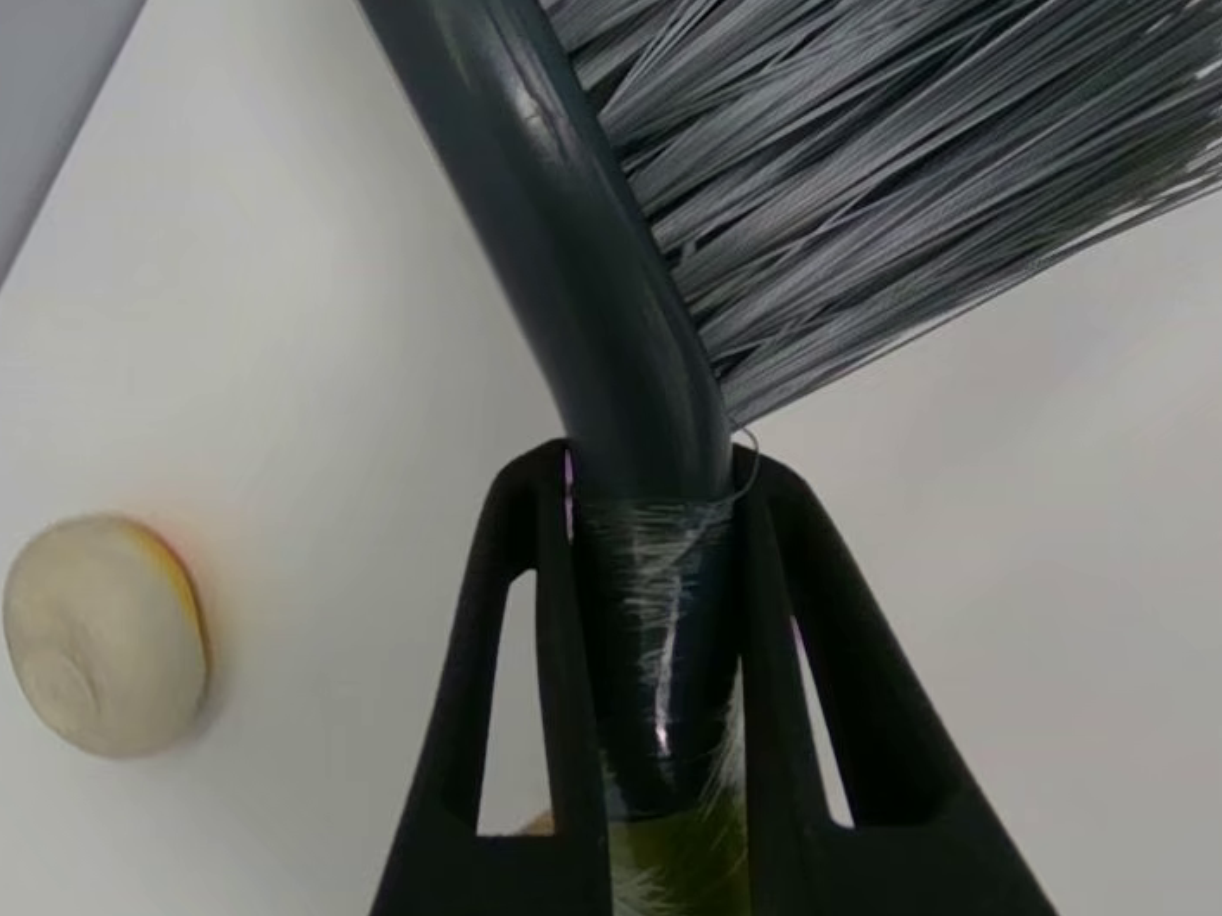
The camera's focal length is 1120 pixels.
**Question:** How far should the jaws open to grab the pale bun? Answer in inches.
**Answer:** 2.2in

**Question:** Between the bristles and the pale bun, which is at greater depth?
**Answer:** the pale bun

